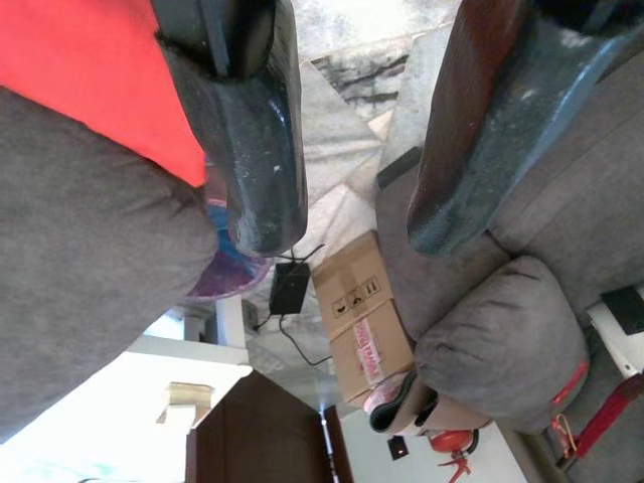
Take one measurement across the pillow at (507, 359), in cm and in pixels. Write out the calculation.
Physical size ≈ 25.9 cm
Endpoints: (461, 400), (569, 305)
Size in pixels = sqrt((569 - 461)^2 + (400 - 305)^2) = 144 px
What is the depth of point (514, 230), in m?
0.701
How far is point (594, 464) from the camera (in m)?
0.906
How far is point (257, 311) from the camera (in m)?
1.324
